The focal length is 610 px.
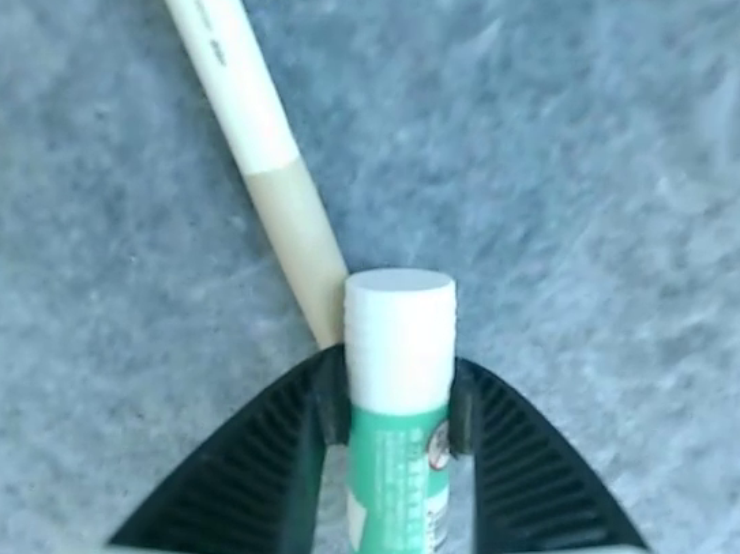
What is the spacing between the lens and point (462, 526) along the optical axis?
0.15 meters

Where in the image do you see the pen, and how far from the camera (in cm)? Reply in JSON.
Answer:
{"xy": [233, 82], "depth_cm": 11.6}

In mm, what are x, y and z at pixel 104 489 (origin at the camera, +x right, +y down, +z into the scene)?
(-73, 59, 178)

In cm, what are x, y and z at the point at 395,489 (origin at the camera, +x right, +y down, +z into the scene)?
(0.5, 4.2, 12.4)

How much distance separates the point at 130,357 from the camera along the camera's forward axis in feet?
0.52

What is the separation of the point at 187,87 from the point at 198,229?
31 millimetres

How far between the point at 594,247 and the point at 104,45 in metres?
0.11

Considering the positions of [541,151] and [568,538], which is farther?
[541,151]

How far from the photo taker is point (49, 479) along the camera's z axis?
0.584 ft

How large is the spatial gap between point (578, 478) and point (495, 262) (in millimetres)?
57

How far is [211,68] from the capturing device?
0.377ft

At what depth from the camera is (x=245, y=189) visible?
0.14 meters

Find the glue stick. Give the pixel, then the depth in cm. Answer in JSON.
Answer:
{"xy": [398, 407], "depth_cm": 11.8}

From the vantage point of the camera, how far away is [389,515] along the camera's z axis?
125mm

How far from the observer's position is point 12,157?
137 mm

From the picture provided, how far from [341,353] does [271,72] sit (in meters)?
0.06

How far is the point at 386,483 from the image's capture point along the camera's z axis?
12.3cm

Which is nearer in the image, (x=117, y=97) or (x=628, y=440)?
(x=117, y=97)
